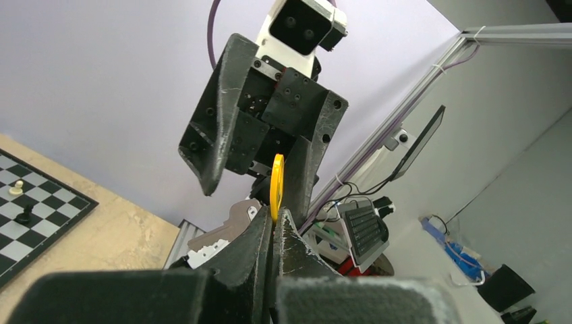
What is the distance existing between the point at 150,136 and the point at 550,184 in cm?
305.3

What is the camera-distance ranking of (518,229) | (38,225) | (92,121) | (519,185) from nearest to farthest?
(38,225) → (92,121) → (518,229) → (519,185)

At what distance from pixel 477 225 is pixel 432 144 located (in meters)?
0.920

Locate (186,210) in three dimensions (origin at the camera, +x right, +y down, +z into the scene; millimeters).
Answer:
(-327, 146, 910)

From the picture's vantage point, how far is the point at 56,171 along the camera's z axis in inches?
30.03

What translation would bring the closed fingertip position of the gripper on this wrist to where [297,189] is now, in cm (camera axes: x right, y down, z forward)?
(1.3, -0.7, 5.7)

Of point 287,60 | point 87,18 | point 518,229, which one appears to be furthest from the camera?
point 518,229

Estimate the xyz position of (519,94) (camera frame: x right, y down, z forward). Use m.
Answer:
(1.976, -0.600, 2.470)

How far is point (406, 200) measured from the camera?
110.40 inches

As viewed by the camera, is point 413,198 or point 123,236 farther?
point 413,198

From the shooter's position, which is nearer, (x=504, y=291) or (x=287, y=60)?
(x=287, y=60)

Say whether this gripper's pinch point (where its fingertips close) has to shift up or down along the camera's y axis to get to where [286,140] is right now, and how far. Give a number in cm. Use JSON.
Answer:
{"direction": "up", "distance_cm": 4.6}

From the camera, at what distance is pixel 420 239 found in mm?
2824

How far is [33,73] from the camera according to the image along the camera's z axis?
722mm

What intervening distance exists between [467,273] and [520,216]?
687 mm

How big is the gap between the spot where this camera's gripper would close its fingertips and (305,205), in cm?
4.9

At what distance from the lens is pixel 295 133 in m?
0.255

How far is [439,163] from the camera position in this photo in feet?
8.735

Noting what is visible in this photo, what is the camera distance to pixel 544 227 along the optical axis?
7.456ft

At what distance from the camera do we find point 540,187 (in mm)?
2459

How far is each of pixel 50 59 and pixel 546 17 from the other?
3.004m

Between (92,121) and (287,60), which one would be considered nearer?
(287,60)

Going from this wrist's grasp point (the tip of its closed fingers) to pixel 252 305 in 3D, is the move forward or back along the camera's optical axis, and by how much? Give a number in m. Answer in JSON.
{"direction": "back", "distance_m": 0.092}

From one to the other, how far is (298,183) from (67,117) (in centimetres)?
83.6

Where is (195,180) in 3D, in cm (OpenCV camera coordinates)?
(-28.5, 4.8, 87.4)

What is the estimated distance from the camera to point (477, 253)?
2555mm

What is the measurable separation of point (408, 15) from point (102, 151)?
897 mm
